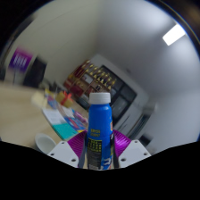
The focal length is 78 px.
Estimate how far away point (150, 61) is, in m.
1.848
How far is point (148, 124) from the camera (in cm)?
262.8
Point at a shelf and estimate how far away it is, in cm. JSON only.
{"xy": [89, 78], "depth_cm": 339.0}
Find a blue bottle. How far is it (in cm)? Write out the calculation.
Position in the image: (99, 128)
Edges: (87, 130), (112, 130)
Apparent span = 112 - 87 = 25 px
Physical span ≈ 3.5 cm
Depth = focal length × physical span / apparent span = 78 × 3.5 / 25 = 10.9 cm
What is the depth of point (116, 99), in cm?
362.4
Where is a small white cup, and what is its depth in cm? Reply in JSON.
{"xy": [45, 143], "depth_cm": 15.8}
